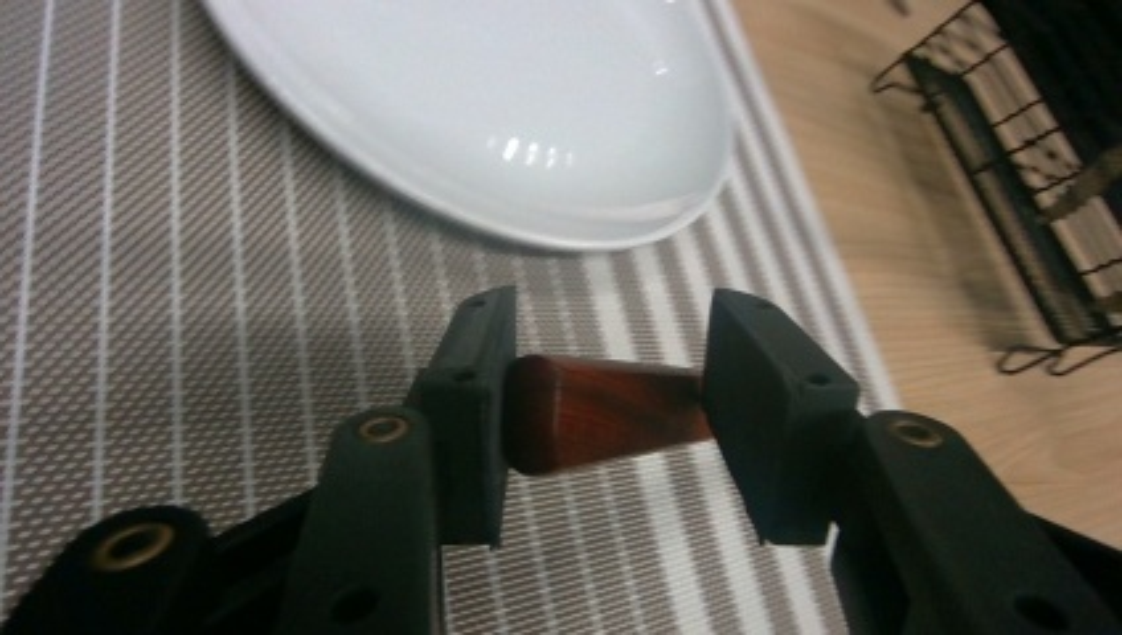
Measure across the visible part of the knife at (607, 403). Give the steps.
True size ≈ 1.7 cm
Edge pixels: (607, 361), (607, 461)
Size in pixels = 461 − 361 = 100 px
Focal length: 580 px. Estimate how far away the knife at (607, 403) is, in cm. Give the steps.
Distance = focal length × true size / size in pixels = 580 × 1.7 / 100 = 9.9 cm
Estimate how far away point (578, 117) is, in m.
0.218
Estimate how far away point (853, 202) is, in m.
0.305
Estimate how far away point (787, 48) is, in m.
0.342
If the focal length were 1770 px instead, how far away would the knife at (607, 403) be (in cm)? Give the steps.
Distance = focal length × true size / size in pixels = 1770 × 1.7 / 100 = 30.1 cm
